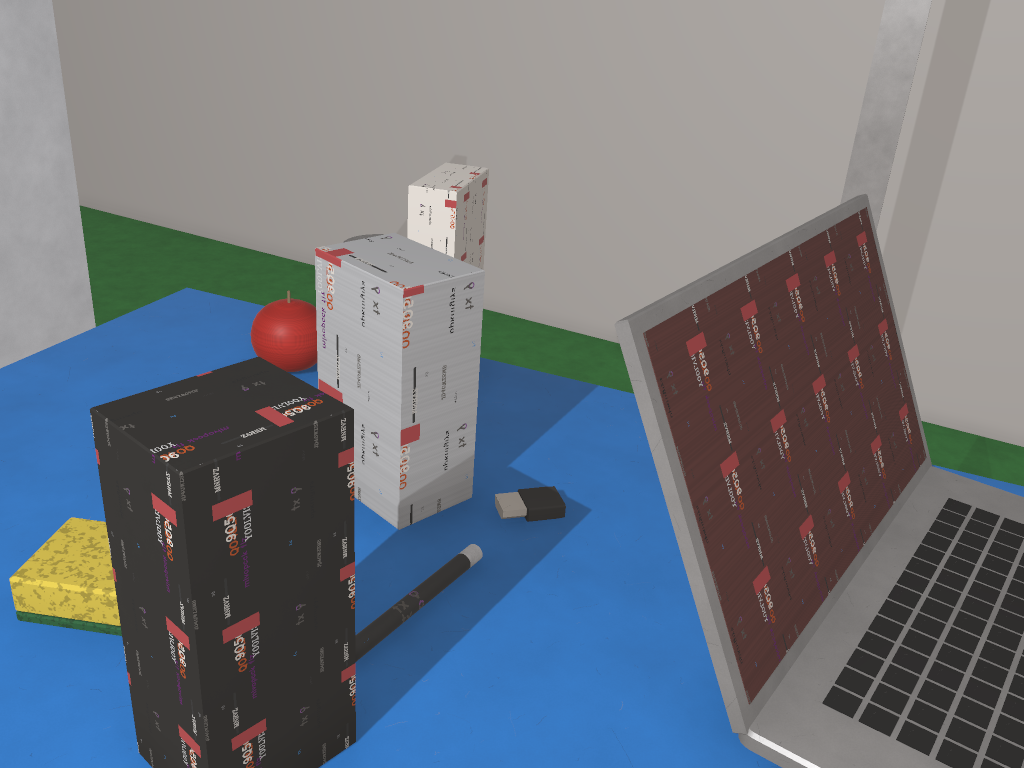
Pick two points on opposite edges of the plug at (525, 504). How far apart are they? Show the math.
Physical size ≈ 4.7 cm
Edges: (496, 508), (563, 501)
Size in pixels = sqrt((563 - 496)^2 + (508 - 501)^2) = 67 px
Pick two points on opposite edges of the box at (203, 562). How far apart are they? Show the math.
Physical size ≈ 10.0 cm
Edges: (112, 564), (354, 561)
Size in pixels = sqrt((354 - 112)^2 + (564 - 561)^2) = 242 px
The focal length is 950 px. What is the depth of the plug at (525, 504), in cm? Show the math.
Distance = focal length * physical size / size in pixels = 950 * 4.7 / 67 = 66.6 cm
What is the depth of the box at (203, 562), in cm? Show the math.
Distance = focal length * physical size / size in pixels = 950 * 10.0 / 242 = 39.3 cm
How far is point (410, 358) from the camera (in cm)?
57.8
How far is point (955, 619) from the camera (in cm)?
56.2
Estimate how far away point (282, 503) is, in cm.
37.3
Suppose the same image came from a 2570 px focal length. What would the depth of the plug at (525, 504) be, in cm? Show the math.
Distance = focal length * physical size / size in pixels = 2570 * 4.7 / 67 = 180.3 cm
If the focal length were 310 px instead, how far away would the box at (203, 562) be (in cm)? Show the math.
Distance = focal length * physical size / size in pixels = 310 * 10.0 / 242 = 12.8 cm
